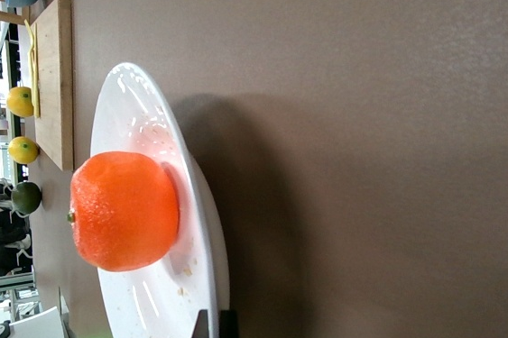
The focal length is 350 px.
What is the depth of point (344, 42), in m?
0.124
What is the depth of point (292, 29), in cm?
14.3
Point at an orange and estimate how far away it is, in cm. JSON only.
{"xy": [124, 213], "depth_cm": 18.3}
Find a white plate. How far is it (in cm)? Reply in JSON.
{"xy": [154, 302], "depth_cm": 25.7}
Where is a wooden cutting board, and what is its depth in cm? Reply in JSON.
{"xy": [52, 27], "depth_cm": 50.3}
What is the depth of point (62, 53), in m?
0.478
